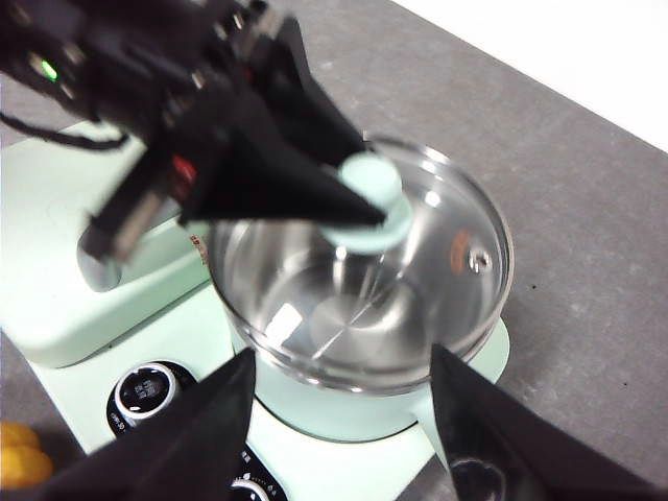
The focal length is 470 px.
**In the direction the gripper is pointing, how far off is the lid at (370, 300)?
1. 0.452 m
2. 0.142 m
3. 0.253 m
4. 0.808 m**
2. 0.142 m

**Does the lid at (370, 300) lie left or right of the jaws?
1. left
2. right**
2. right

